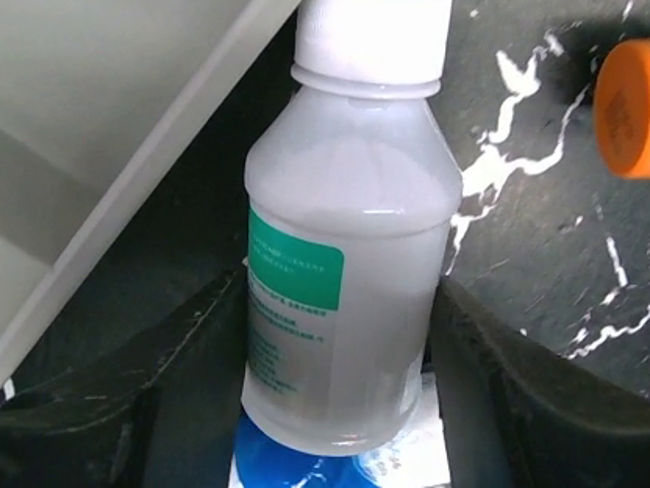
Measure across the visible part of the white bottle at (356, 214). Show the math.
Physical span ≈ 4.0 cm
Edge pixels: (250, 213), (450, 215)
Apparent span = √((450 − 250)² + (215 − 213)²) = 200 px
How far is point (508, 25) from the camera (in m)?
0.141
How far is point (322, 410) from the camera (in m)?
0.133
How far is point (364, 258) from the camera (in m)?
0.116
